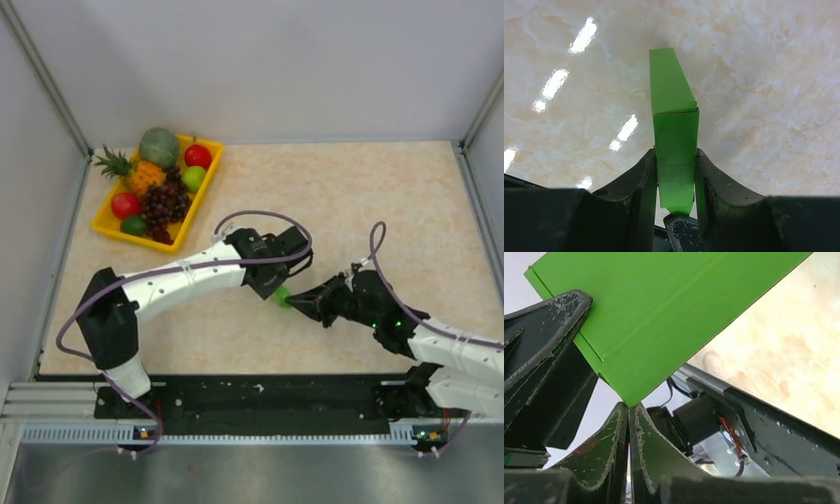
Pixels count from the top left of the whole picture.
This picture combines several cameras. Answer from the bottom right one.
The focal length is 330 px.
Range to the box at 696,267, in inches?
5.6 inches.
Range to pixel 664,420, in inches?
19.5 inches.
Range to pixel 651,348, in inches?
5.3 inches.
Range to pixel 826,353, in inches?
8.7 inches.
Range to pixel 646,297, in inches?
5.6 inches.
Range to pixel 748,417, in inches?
16.7 inches.
